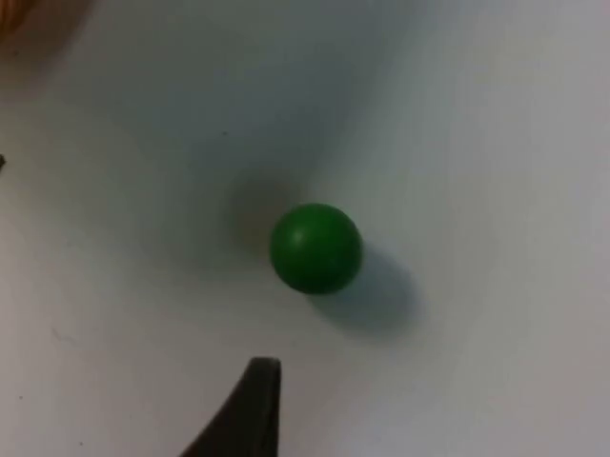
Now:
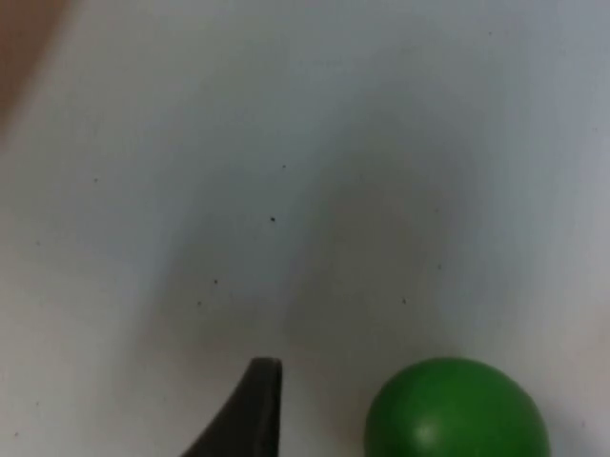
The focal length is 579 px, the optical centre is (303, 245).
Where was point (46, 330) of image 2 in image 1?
[102, 185]
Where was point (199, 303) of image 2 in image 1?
[194, 177]
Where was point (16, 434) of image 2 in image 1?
[81, 242]
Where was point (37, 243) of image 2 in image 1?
[100, 134]
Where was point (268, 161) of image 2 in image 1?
[240, 100]
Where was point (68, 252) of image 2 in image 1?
[118, 141]
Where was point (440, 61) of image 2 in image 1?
[344, 54]
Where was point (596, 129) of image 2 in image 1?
[427, 101]
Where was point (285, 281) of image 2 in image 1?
[245, 169]
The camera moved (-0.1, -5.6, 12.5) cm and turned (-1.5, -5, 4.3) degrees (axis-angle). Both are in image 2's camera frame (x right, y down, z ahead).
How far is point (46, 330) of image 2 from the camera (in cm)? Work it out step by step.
Same point in image 1: (102, 185)
Lens distortion: small
Without the rotation = (102, 185) rotated by (1.5, 5, -4.3) degrees = (152, 184)
Shift in y = 184 - 330 = -146 px
Pixels from centre = 184 - 245 = -61 px
Depth = (focal length × move down - pixels from centre × move ahead) / shift = (579 × (-5.6) - (-61) × 12.5) / (-146) = (-3242.4 - (-762.5)) / (-146) = -2479.9 / (-146) = 17.0 cm
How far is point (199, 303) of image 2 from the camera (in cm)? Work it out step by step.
Same point in image 1: (194, 177)
Lens distortion: small
Without the rotation = (194, 177) rotated by (1.5, 5, -4.3) degrees = (240, 169)
Shift in y = 169 - 303 = -134 px
Pixels from centre = 169 - 245 = -76 px
Depth = (focal length × move down - pixels from centre × move ahead) / shift = (579 × (-5.6) - (-76) × 12.5) / (-134) = (-3242.4 - (-950)) / (-134) = -2292.4 / (-134) = 17.1 cm
